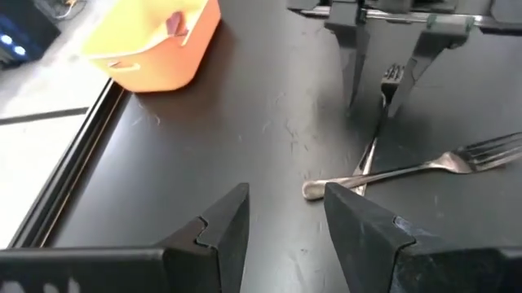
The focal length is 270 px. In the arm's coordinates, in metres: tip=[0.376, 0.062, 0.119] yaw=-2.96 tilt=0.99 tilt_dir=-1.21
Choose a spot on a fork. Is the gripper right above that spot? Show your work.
Fork: pixel (475, 158)
Spot straight below the gripper: (318, 260)
Offset right in the picture ≈ 0.136 m
Offset up in the picture ≈ 0.070 m
Picture right, in the arm's axes = (cos(yaw), sin(yaw)) = (cos(-2.96), sin(-2.96)) = (-0.984, -0.181)
Picture up, in the arm's axes = (-sin(yaw), cos(yaw)) = (0.181, -0.984)
Move = offset right × picture right + offset up × picture up = 0.136 × (-0.984, -0.181) + 0.070 × (0.181, -0.984) = (-0.121, -0.093) m
New position = tip + move = (0.376, 0.062) + (-0.121, -0.093) = (0.255, -0.031) m
Distance to move = √((-0.121)² + (-0.093)²) = 0.153 m
Lined up (within 0.02 m)? 0.153 ≥ 0.02, so no
